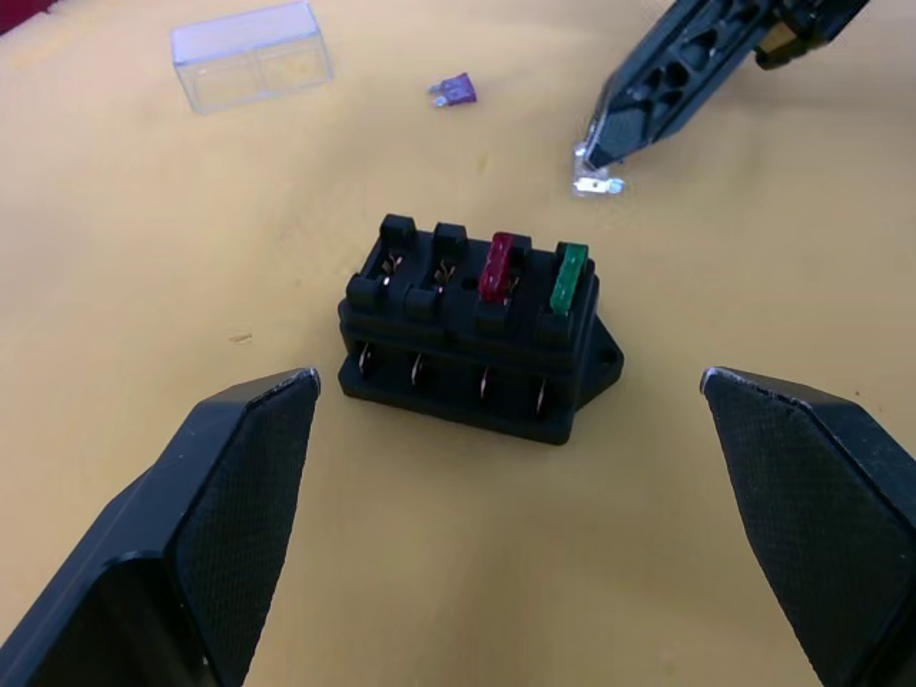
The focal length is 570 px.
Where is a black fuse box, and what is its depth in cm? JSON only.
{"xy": [465, 329], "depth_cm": 13.6}
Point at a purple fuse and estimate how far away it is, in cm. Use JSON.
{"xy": [455, 92], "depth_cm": 24.5}
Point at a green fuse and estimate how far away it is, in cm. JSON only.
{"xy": [577, 254], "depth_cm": 13.6}
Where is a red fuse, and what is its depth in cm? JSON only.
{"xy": [494, 278], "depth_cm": 13.4}
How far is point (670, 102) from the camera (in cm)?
19.3
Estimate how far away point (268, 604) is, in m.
0.078
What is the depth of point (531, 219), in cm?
20.4
